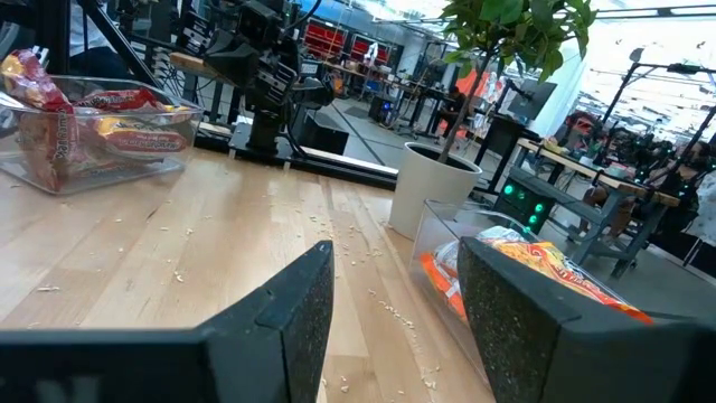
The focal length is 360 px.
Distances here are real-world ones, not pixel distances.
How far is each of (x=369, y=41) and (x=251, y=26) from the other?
5078 mm

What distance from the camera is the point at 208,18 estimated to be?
0.527 m

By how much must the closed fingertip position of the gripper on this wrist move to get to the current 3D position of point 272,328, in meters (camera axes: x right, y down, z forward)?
(-0.025, 0.002, -0.050)

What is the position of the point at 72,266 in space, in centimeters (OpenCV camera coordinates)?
(-24.8, 5.6, 31.1)

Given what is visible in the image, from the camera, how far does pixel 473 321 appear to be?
0.303 feet

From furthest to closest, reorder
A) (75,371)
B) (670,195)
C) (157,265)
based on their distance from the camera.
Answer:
1. (670,195)
2. (157,265)
3. (75,371)

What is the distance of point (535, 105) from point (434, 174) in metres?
3.820

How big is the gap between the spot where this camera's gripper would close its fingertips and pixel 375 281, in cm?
34.7

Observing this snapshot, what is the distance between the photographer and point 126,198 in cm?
44.4

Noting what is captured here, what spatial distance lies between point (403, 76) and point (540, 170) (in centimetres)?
244.1

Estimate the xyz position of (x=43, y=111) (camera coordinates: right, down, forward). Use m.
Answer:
(-0.324, -0.094, 0.368)

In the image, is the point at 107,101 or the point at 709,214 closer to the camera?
the point at 107,101

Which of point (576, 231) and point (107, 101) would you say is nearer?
point (107, 101)

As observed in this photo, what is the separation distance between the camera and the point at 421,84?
5.219m

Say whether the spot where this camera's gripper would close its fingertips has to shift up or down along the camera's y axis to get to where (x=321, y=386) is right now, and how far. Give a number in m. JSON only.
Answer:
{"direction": "down", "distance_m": 0.124}

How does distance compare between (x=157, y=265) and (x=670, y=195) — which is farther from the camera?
(x=670, y=195)

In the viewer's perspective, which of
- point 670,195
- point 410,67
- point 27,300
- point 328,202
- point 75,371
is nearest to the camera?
point 75,371

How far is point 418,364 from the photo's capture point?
1.105 ft

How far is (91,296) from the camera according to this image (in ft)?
0.951

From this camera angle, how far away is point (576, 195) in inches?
137.56

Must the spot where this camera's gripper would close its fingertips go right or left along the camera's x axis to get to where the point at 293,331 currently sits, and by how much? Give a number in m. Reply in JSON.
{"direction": "left", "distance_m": 0.022}

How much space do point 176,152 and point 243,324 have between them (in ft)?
1.837

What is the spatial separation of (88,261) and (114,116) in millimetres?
193

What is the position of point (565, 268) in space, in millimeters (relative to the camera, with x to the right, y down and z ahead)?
(210, 66, 365)

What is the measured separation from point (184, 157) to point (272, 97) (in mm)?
170

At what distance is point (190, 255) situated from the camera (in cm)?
37.8

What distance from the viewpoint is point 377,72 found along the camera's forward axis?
524.2 centimetres
